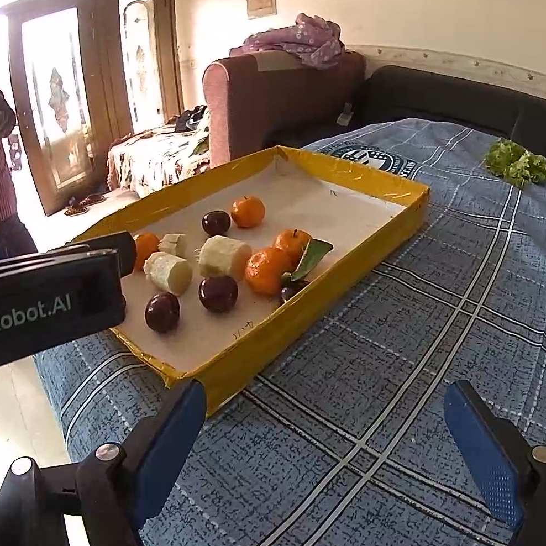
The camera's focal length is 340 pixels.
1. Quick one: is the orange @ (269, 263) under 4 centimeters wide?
yes
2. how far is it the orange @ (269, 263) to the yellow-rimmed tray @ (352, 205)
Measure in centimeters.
Looks like 17.5 centimeters.
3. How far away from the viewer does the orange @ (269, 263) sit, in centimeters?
Somewhere near 25.0 centimeters.
